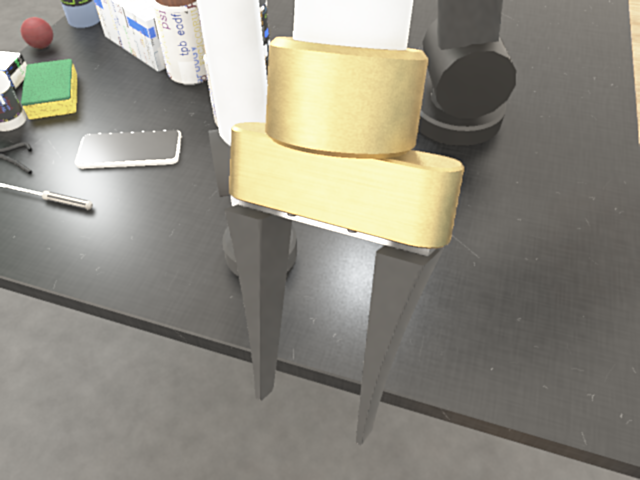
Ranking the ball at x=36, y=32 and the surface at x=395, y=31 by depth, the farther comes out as the ball at x=36, y=32.
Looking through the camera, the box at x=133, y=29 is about 92 centimetres away.
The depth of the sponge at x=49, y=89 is 86 centimetres.
